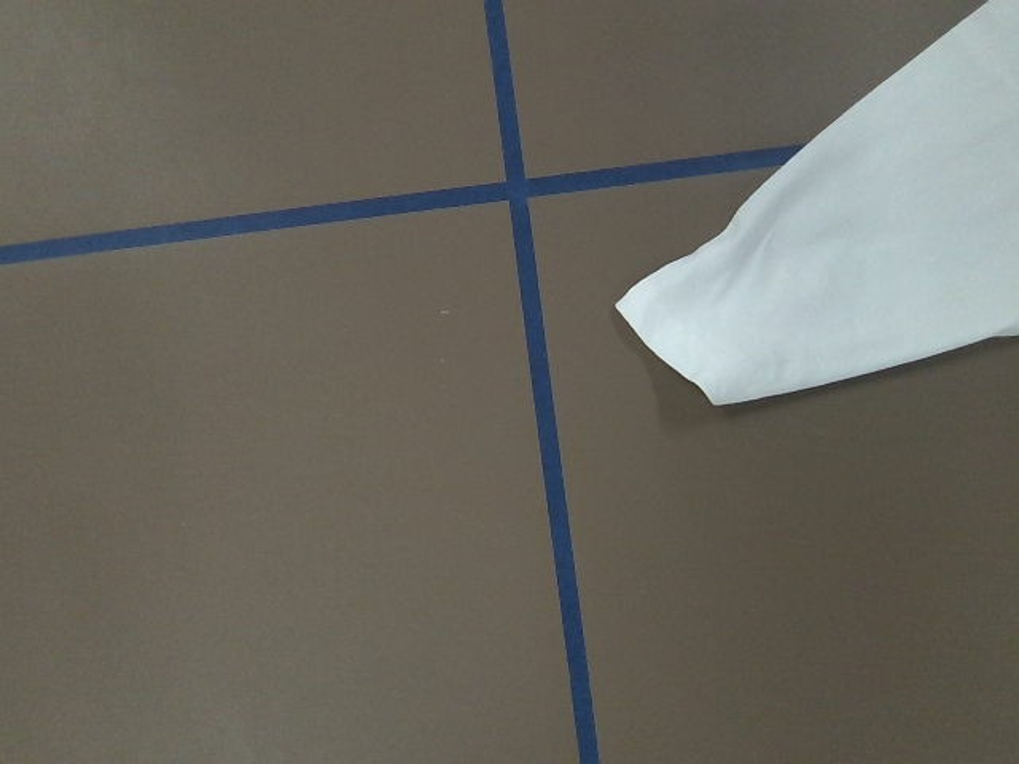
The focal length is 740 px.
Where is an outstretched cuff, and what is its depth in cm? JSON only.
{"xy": [827, 271], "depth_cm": 38.3}
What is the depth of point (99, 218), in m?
0.392
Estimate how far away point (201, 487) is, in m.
0.386
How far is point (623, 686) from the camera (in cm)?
37.9
